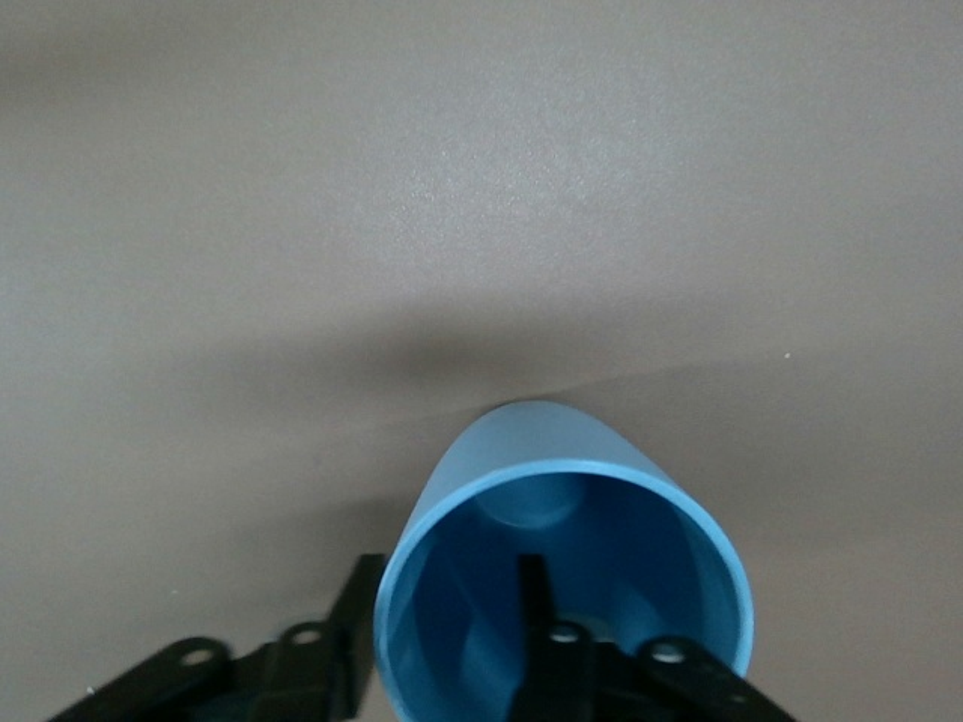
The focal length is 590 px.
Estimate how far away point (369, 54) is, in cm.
19.4
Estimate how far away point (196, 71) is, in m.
0.194
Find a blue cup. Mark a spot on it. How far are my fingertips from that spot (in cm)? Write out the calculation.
Where the fingertips would meet: at (449, 587), depth: about 16.4 cm
Blue cup: at (620, 575), depth: about 17.5 cm
Forward = object depth - fingertip depth = 17.5 - 16.4 = 1.1 cm
Right of the fingertips: about 5.1 cm
Down from the fingertips: about 0.0 cm
Total distance = sqrt(forward^2 + right^2 + down^2) = sqrt(1.1^2 + 5.1^2 + 0.0^2) = 5.2 cm
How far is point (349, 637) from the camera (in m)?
0.125
